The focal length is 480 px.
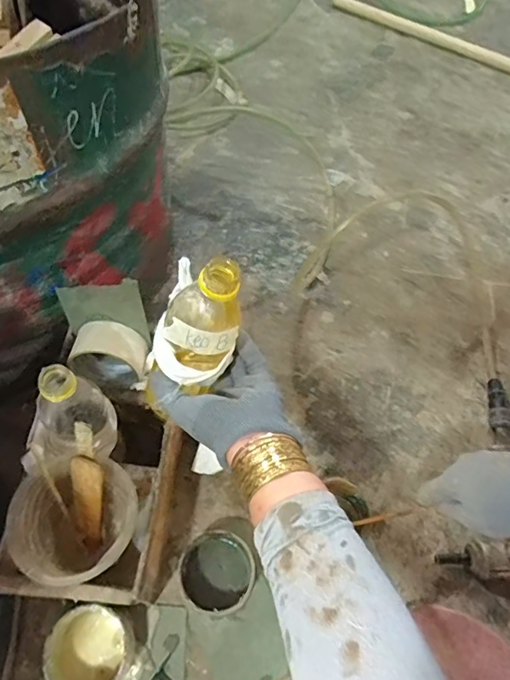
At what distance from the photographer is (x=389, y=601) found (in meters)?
0.283

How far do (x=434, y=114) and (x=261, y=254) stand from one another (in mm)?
519

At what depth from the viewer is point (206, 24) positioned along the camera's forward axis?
116.2cm

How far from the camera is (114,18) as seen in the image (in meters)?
0.416

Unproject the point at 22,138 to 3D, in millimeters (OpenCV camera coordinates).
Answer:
(-200, -173, 416)

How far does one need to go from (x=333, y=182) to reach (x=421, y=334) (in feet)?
1.123

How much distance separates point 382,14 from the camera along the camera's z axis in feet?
3.824

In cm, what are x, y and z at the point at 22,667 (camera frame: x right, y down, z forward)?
(-24.7, 34.8, 51.5)

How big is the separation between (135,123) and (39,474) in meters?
0.369

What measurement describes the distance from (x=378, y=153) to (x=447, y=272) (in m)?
0.296

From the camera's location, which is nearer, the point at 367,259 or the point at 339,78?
the point at 367,259

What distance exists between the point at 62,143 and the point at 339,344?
0.452 metres

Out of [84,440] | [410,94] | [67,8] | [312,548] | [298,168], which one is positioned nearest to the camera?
[312,548]

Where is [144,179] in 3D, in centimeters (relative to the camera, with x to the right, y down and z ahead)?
(-13.3, -19.3, 58.0)

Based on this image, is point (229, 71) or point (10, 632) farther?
point (229, 71)

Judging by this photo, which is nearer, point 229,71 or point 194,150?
point 194,150

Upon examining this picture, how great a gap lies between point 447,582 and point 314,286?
44.3 centimetres

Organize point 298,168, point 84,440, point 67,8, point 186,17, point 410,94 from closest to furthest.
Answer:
point 84,440
point 67,8
point 298,168
point 410,94
point 186,17

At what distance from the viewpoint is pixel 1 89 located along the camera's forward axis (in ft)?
1.247

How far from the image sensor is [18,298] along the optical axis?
0.533 metres

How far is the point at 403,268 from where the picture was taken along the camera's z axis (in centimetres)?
79.9

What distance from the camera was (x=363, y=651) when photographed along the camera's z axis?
0.257 metres

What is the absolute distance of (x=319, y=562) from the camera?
292 mm
